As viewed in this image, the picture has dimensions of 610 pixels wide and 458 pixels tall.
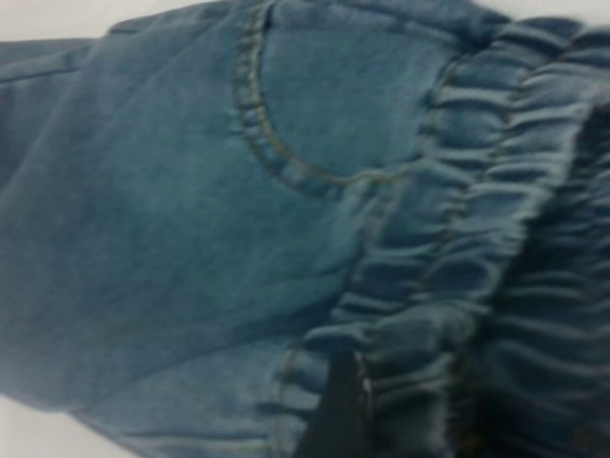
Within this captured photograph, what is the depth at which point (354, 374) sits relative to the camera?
0.361 feet
